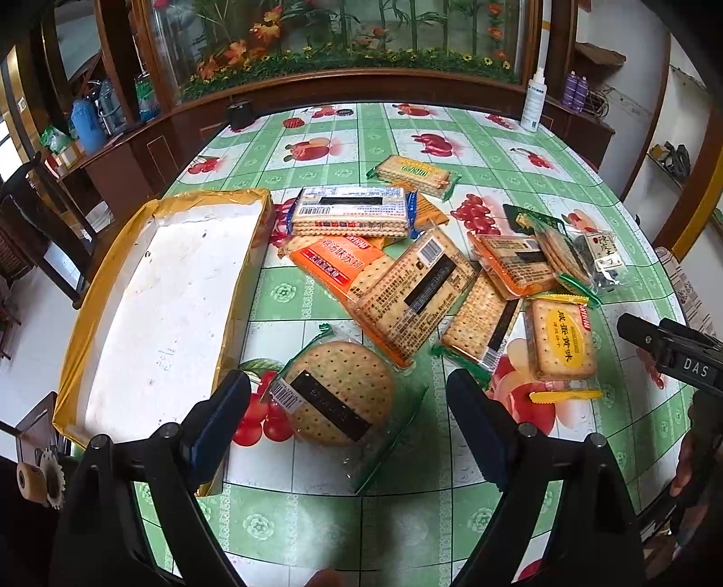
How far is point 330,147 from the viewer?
39.7 centimetres

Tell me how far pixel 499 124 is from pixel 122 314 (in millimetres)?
762

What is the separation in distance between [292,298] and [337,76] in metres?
1.161

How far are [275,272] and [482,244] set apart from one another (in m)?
0.184

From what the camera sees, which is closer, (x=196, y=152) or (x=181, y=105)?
(x=196, y=152)

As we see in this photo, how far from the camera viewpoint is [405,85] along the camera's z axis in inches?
37.53

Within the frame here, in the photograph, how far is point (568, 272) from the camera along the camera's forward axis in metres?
0.192

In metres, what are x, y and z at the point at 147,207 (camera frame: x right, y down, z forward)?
(-0.254, -0.111, 0.272)

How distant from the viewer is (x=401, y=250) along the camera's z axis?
0.259 metres

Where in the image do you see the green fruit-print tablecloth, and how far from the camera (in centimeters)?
(316, 506), 14.2 centimeters

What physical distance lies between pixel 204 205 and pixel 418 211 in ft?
0.799

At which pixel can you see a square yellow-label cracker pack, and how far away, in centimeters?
(563, 346), 17.2 centimeters

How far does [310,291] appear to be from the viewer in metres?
0.240

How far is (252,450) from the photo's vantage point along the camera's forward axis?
0.543ft

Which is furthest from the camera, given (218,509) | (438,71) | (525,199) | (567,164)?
(438,71)

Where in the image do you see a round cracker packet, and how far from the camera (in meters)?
(337,393), 0.172 meters

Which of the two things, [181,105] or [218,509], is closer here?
[218,509]

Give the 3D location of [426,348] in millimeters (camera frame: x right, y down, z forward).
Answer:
(59, 40, 203)

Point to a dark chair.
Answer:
[41,226]

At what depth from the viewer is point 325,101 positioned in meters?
1.015

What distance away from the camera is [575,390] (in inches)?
6.53
